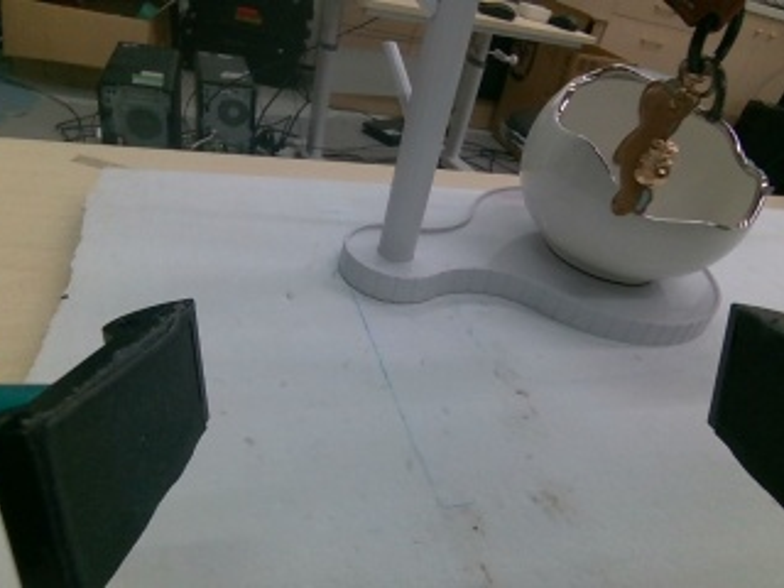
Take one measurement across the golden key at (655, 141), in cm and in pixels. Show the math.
Actual size ≈ 2.1 cm
Endpoints: (634, 131), (675, 152)
Apparent size = √((675 − 634)² + (152 − 131)²) = 46 px
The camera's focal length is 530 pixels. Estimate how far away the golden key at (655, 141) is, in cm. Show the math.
Depth = focal length × actual size ÷ apparent size = 530 × 2.1 ÷ 46 = 24.2 cm
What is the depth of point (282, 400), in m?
0.213
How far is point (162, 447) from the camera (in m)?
0.076
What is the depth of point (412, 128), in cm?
25.4
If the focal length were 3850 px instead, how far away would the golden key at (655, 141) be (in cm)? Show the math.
Depth = focal length × actual size ÷ apparent size = 3850 × 2.1 ÷ 46 = 175.8 cm
